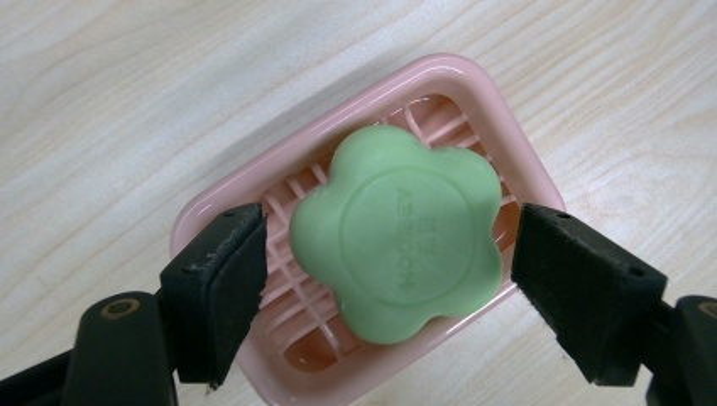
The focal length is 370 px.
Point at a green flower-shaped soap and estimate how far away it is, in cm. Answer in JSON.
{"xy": [401, 229], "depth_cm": 10.2}
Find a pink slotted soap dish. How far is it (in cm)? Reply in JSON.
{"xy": [213, 203], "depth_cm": 12.1}
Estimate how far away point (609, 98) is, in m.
0.16
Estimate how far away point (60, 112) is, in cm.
14.2
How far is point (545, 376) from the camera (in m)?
0.16
